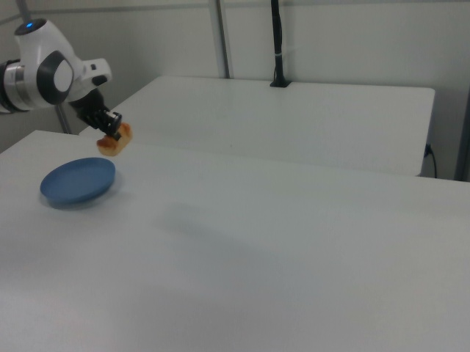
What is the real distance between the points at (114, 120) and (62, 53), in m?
0.203
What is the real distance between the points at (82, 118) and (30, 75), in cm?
27.6
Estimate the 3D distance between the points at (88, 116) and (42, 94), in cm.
22.6
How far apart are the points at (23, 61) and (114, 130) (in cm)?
29.2
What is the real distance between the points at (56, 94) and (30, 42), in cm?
10.8
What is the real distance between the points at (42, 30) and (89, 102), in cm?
19.4
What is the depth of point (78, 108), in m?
1.026
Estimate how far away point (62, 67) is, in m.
0.884
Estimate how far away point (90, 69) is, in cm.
99.1
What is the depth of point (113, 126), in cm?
108.7
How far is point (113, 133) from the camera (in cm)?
113.5
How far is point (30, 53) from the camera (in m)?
0.858
